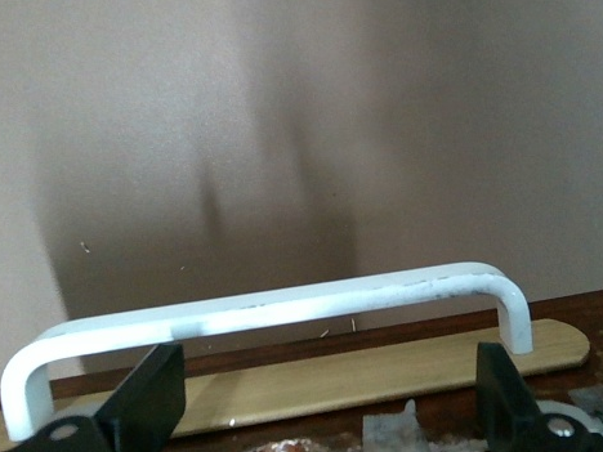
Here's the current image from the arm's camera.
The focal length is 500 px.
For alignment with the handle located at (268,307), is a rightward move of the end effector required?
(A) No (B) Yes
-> (A)
